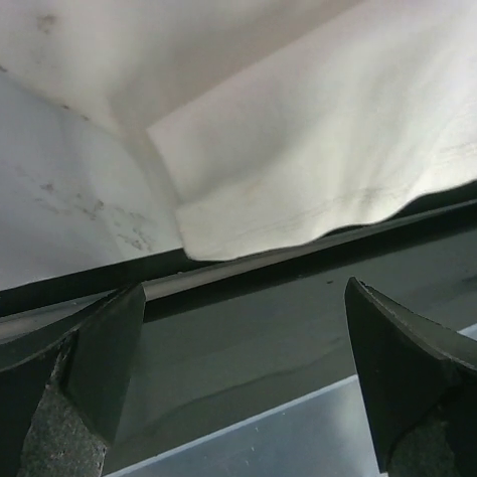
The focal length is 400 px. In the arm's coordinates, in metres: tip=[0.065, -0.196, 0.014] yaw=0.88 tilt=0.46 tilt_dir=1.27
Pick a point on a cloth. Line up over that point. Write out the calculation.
Cloth: at (291, 121)
Where the gripper would land: (228, 270)
Error right in the image ≈ 0.021 m
Error up in the image ≈ 0.061 m
Image right, in the arm's axes = (cos(yaw), sin(yaw)) = (cos(0.88), sin(0.88)) = (0.637, 0.771)
Image up, in the arm's axes = (-sin(yaw), cos(yaw)) = (-0.771, 0.637)
Move = error right × image right + error up × image up = 0.021 × (0.637, 0.771) + 0.061 × (-0.771, 0.637) = (-0.034, 0.055) m
New position = tip + move = (0.065, -0.196) + (-0.034, 0.055) = (0.031, -0.141) m
Length of the move = √((-0.034)² + 0.055²) = 0.065 m
Lined up to begin with (within 0.02 m)? 0.065 ≥ 0.02, so no
